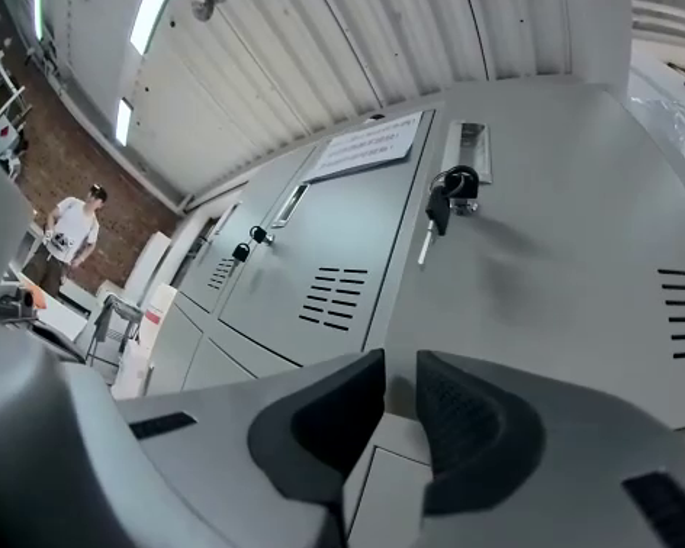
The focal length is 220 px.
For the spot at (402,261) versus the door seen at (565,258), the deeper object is the spot at (402,261).
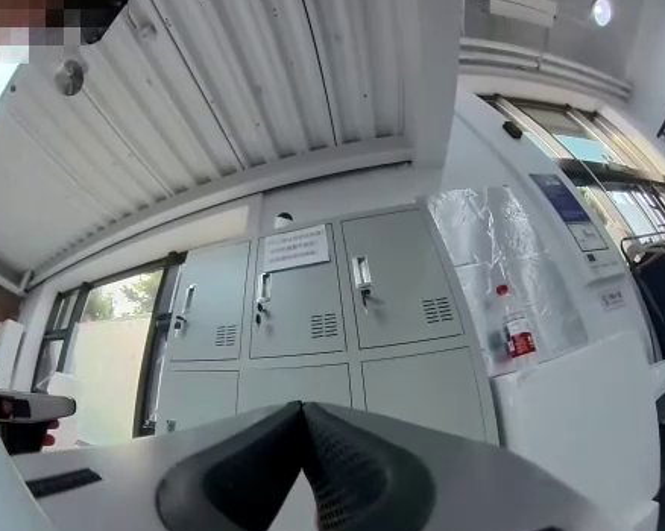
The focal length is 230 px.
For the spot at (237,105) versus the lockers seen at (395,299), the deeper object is the spot at (237,105).
